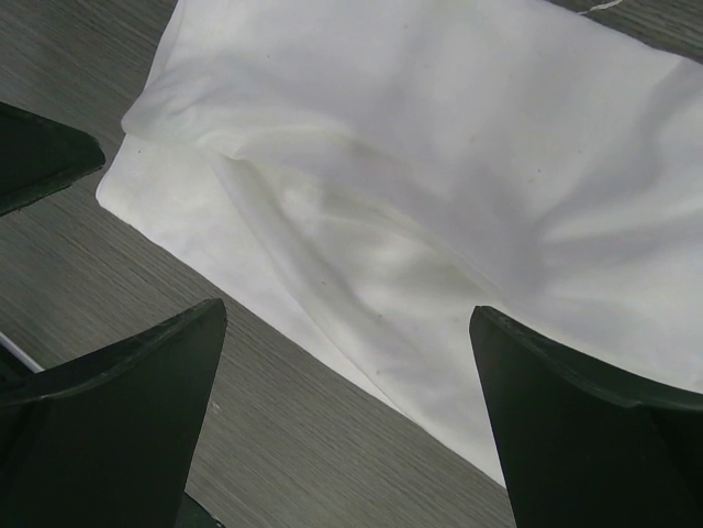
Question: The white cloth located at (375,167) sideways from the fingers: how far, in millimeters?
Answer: right: 13

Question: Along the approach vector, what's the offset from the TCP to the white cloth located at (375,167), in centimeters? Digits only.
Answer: 8.6

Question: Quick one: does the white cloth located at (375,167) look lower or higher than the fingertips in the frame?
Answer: higher

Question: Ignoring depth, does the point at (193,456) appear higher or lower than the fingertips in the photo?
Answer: lower

